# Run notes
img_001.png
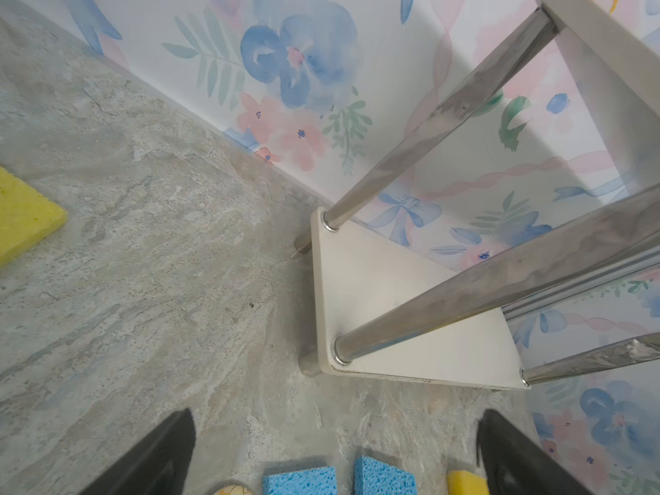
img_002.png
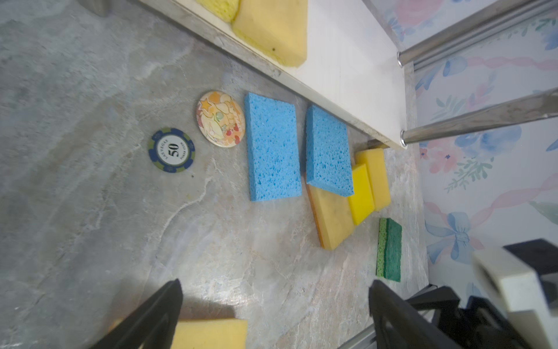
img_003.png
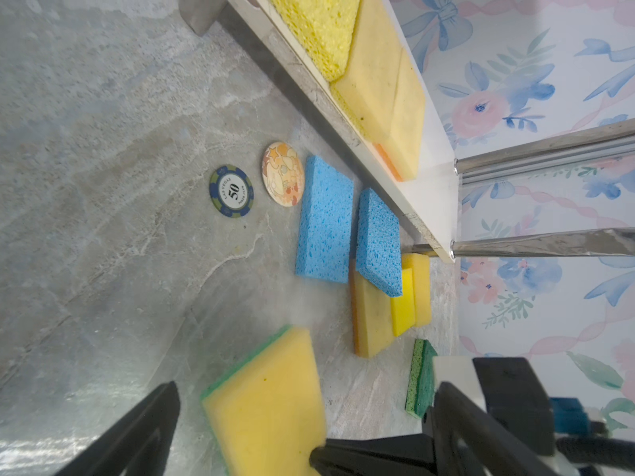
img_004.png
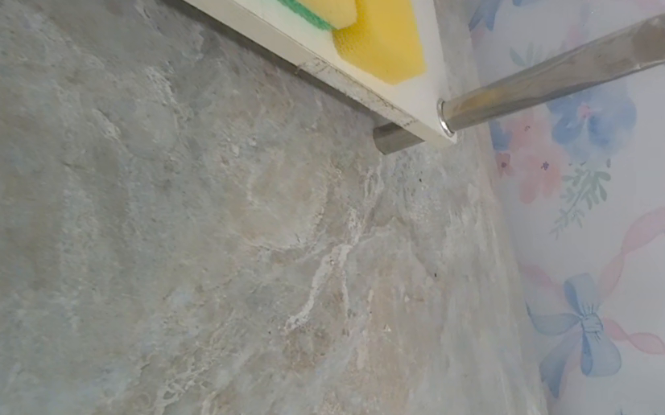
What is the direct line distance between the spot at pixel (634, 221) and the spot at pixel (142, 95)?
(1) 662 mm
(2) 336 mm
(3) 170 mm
1
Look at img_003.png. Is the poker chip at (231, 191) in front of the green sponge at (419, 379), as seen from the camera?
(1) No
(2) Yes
2
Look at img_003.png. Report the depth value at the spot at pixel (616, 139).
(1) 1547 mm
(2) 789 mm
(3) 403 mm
3
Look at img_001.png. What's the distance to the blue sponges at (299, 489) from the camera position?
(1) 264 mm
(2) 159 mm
1
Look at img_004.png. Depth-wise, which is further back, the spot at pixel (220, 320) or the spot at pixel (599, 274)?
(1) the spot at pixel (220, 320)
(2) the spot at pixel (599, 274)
2
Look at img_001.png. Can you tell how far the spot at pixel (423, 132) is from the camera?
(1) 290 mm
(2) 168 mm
1
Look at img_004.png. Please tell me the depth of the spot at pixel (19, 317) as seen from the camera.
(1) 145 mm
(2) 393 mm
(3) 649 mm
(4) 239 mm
4
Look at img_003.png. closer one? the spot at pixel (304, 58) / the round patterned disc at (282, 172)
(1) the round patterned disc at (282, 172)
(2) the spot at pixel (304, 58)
2
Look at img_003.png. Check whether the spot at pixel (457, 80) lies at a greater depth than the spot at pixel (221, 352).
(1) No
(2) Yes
2
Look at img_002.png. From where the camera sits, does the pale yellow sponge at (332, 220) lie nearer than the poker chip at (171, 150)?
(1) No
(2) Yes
1
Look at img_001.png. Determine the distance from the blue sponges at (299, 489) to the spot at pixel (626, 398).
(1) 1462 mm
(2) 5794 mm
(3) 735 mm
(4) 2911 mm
3
